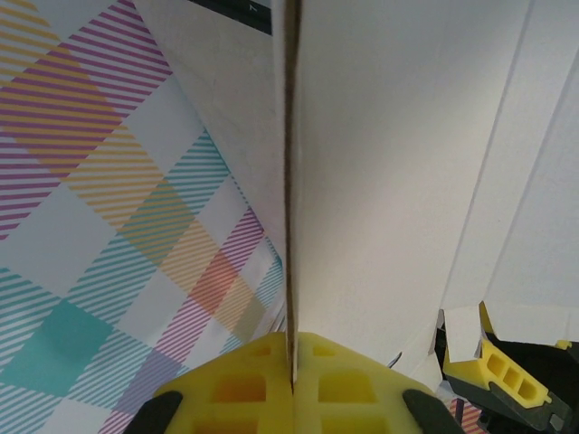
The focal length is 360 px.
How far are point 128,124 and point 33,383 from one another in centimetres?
28.9

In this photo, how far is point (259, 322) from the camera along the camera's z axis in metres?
0.764

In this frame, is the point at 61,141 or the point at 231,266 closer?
the point at 61,141

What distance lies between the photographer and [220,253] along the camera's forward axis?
1.906ft

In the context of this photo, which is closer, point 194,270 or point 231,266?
point 194,270

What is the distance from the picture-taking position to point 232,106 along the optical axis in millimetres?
392

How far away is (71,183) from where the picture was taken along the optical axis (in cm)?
34.5

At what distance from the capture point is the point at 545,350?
0.801 feet

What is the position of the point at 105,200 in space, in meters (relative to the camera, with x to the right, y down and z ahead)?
(-0.194, -0.019, 0.382)

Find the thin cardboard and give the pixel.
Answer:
[398, 154]

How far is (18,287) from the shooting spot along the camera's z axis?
1.078 feet

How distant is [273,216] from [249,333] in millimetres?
299

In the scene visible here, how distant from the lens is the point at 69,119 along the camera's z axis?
328mm

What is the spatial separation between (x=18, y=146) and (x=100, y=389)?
310 mm

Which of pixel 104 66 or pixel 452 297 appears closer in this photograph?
pixel 452 297

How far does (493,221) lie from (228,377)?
0.530ft

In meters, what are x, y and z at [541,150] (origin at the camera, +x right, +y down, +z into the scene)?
(0.115, -0.031, 0.158)

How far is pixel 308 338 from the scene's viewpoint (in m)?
0.085
